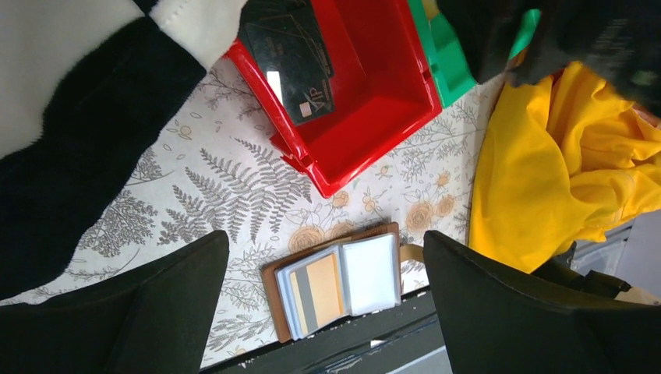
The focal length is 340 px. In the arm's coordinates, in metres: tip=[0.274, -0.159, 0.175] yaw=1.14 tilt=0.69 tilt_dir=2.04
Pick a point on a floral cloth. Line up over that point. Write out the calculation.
Floral cloth: at (214, 182)
Going straight down, the gripper lands at: (241, 154)
Gap right in the picture ≈ -0.025 m
Gap up in the picture ≈ -0.022 m
Picture right, in the arm's axes = (cos(yaw), sin(yaw)) = (cos(1.14), sin(1.14)) = (0.418, 0.909)
Picture up, in the arm's axes = (-sin(yaw), cos(yaw)) = (-0.909, 0.418)
Move = gap right × picture right + gap up × picture up = -0.025 × (0.418, 0.909) + (-0.022) × (-0.909, 0.418) = (0.010, -0.032) m
New position = tip + move = (0.274, -0.159) + (0.010, -0.032) = (0.284, -0.191) m
Distance to move = √(0.010² + (-0.032)²) = 0.034 m
Already lined up (within 0.02 m)? 0.034 ≥ 0.02, so no
